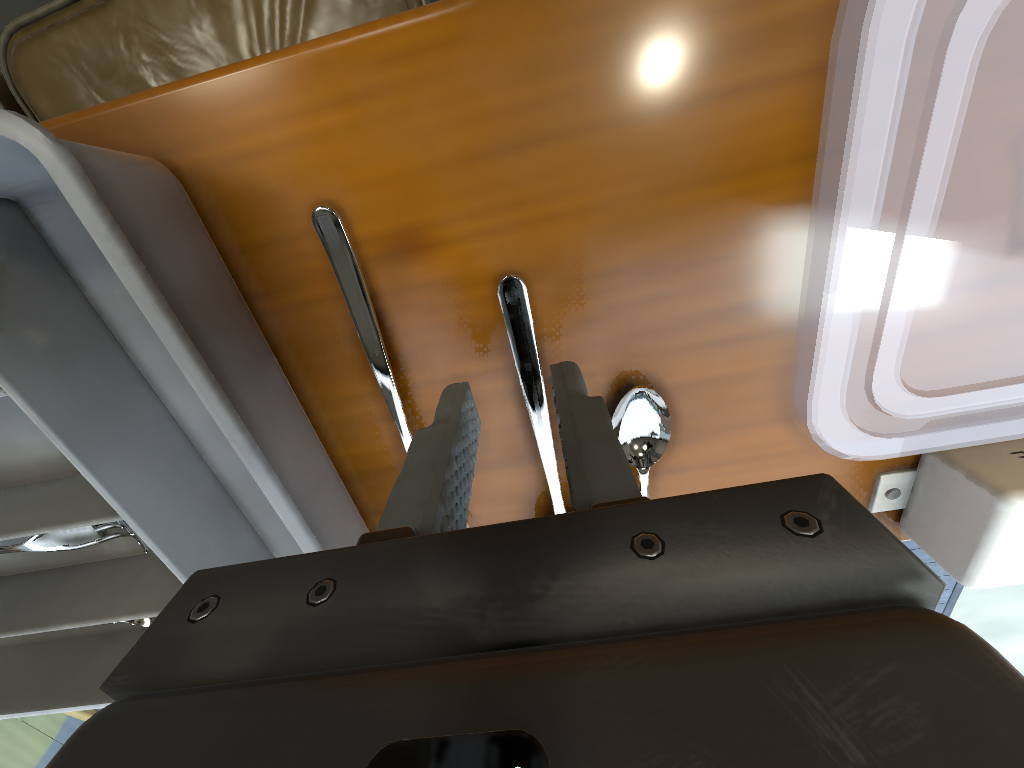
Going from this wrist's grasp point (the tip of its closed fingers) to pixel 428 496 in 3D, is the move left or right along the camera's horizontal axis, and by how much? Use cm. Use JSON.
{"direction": "left", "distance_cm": 2.1}

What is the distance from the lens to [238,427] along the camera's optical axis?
14.2 cm

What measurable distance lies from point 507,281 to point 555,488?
104 millimetres

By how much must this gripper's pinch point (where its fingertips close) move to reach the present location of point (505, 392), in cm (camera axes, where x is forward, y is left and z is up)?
(3.7, 0.4, 0.0)

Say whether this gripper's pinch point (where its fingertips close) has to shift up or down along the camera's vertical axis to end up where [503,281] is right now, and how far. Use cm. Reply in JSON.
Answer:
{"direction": "up", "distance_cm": 4.7}

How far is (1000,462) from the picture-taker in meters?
0.18

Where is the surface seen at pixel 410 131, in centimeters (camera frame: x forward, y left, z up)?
(14.1, 3.7, 9.1)

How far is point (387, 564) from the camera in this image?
2.49 inches

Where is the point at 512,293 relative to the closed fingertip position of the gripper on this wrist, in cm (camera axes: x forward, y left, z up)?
(1.2, 0.1, 4.2)

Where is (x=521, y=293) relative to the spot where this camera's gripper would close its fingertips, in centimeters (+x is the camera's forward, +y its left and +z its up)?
(1.2, -0.3, 4.2)

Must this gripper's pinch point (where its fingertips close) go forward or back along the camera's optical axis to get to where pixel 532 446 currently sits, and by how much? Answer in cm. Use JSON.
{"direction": "forward", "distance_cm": 5.2}

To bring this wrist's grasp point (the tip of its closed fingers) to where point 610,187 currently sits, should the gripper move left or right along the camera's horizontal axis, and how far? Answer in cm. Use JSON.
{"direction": "right", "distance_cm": 3.7}

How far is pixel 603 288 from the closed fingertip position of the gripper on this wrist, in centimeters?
6.0

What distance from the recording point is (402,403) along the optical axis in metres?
0.19

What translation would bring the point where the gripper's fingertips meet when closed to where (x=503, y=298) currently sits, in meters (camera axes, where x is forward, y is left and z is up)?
(0.013, 0.004, 0.040)

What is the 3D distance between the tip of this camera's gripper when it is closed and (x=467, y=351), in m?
0.04

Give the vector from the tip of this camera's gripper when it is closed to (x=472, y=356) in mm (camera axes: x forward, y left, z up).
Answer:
(29, 19, 17)

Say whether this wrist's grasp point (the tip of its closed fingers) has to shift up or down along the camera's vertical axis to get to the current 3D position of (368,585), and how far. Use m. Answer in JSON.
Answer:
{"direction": "down", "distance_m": 0.027}
